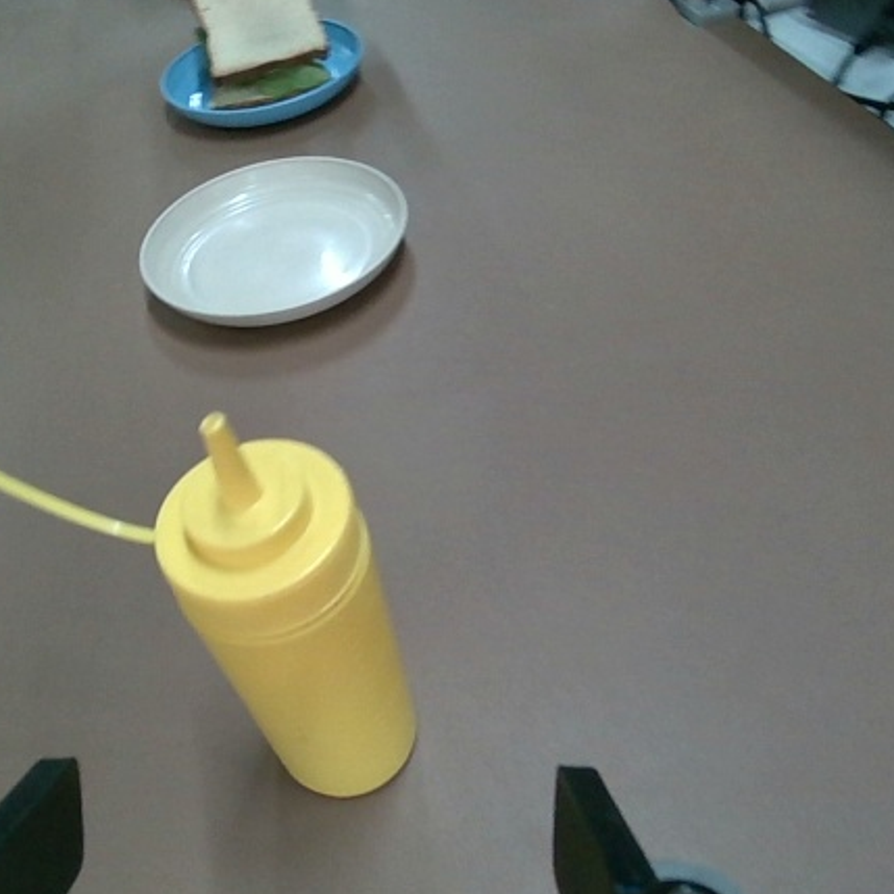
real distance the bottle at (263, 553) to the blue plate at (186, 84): 72.2 cm
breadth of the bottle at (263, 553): 5.7 cm
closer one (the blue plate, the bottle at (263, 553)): the bottle
